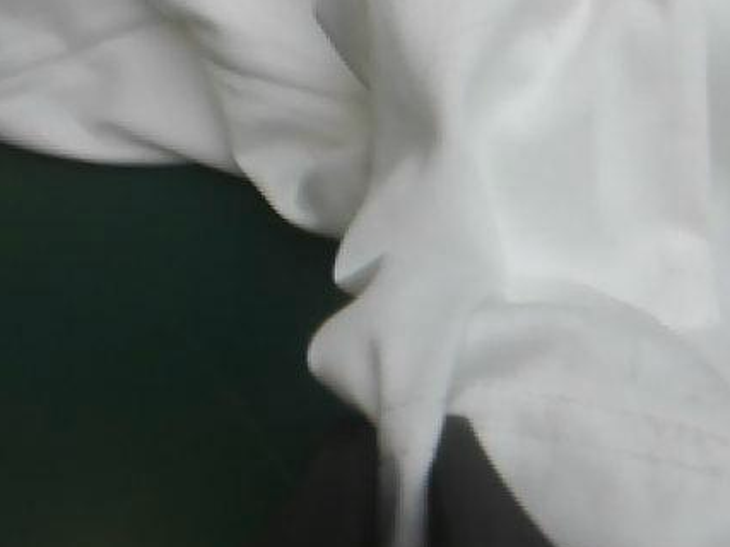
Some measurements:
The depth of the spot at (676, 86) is 19 cm.
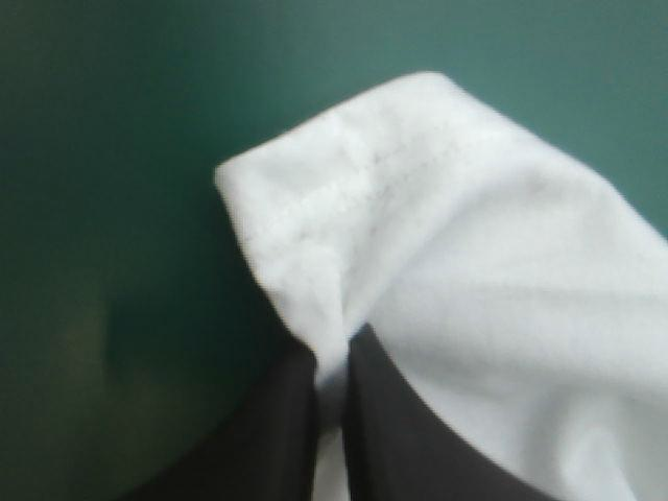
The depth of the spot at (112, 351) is 12 cm.
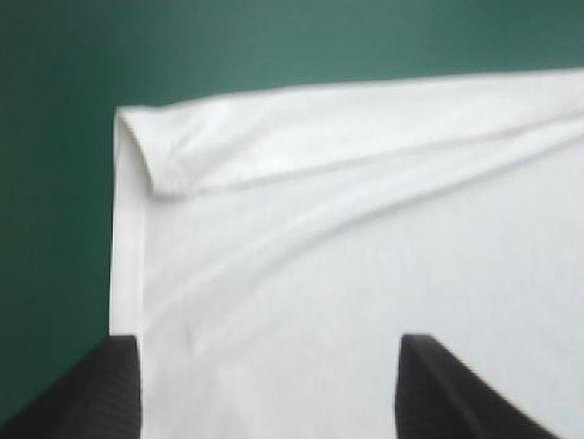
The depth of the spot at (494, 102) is 49 cm.
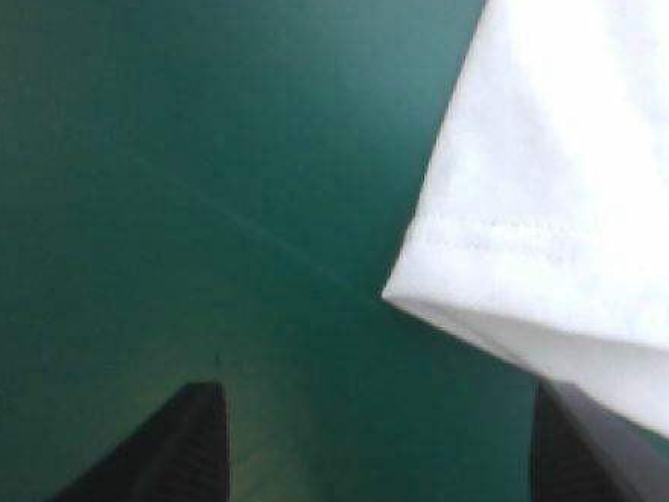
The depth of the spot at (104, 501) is 8 cm.
